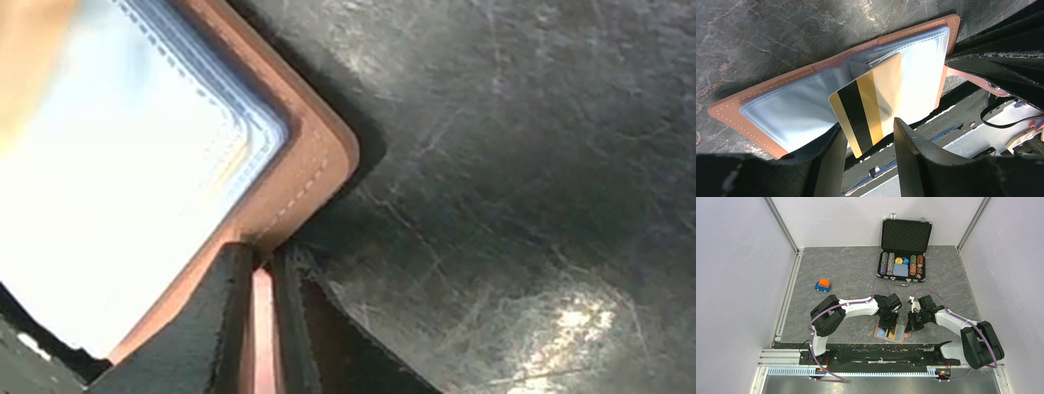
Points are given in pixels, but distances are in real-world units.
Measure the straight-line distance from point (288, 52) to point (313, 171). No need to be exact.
18 mm

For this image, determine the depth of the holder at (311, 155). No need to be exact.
131 mm

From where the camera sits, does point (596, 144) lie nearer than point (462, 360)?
yes

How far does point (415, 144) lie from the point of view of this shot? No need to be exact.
124 mm

